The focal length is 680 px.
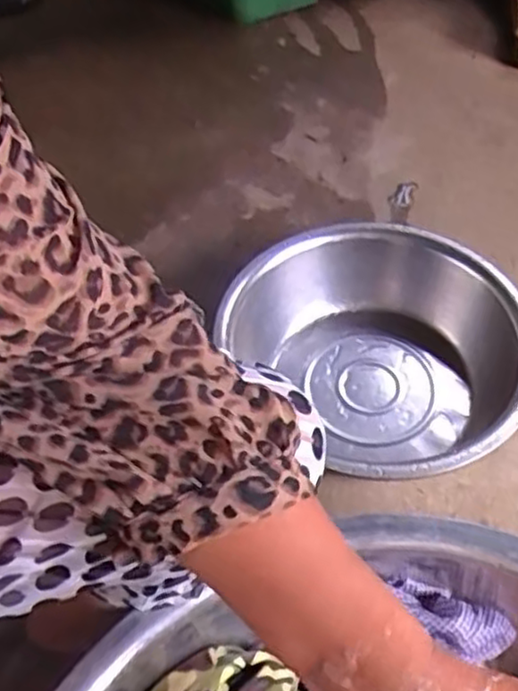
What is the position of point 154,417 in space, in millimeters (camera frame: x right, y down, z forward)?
(-51, 35, 352)

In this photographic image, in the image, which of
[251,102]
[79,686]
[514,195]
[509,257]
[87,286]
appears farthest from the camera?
[251,102]

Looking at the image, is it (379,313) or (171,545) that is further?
(379,313)

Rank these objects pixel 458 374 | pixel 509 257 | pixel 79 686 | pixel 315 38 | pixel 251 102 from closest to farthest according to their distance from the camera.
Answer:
pixel 79 686, pixel 458 374, pixel 509 257, pixel 251 102, pixel 315 38

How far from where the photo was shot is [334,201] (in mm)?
1273

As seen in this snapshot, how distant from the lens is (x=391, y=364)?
3.358 feet

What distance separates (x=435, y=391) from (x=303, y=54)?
3.371 feet

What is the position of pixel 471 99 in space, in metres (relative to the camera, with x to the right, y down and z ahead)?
(0.482, -0.560, 1.485)

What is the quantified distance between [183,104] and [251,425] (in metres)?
1.334

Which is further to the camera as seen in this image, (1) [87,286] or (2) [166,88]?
(2) [166,88]

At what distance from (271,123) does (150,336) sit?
1.179 metres

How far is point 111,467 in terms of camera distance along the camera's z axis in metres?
0.342

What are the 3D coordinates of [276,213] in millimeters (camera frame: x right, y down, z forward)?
(33, -244, 1250)

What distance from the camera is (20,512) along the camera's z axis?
42.1 centimetres

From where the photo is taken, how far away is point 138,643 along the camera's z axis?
0.607 metres

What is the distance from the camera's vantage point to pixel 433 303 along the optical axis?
1012mm

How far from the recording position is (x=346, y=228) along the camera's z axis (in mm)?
1028

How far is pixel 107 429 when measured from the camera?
0.359m

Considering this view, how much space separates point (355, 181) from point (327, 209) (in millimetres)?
94

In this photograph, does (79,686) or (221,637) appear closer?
(79,686)

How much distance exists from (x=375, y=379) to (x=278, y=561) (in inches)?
27.35

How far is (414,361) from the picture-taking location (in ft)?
3.353

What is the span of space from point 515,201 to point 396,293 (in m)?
0.428
